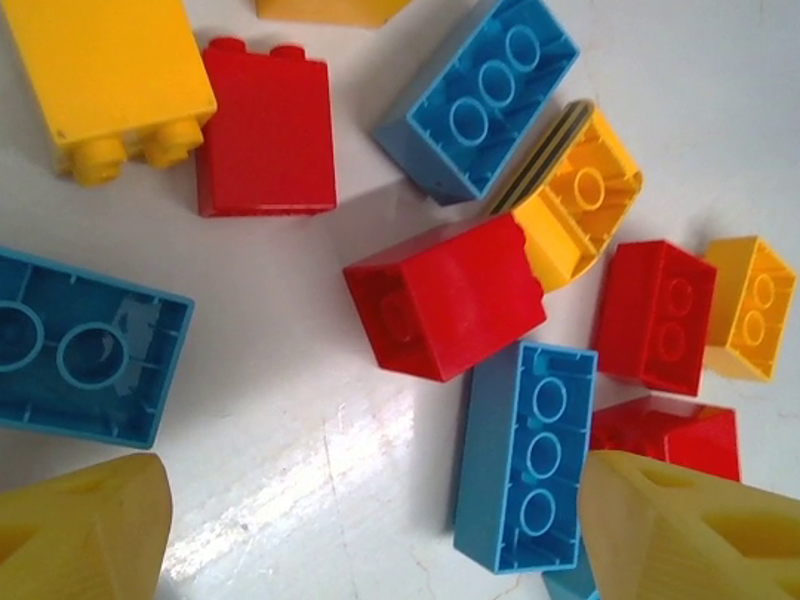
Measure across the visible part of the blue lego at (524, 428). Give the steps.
Actual size: about 6.3 cm
Edge pixels: (511, 574), (533, 342)
Apparent size = sqrt((533 - 511)^2 + (574 - 342)^2) = 233 px
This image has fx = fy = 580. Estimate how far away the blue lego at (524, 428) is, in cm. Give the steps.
Distance = focal length * actual size / apparent size = 580 * 6.3 / 233 = 15.7 cm
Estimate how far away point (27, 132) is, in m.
0.129
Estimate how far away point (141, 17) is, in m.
0.112
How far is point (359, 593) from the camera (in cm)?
16.2
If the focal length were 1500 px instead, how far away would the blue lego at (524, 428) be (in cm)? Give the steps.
Distance = focal length * actual size / apparent size = 1500 * 6.3 / 233 = 40.6 cm
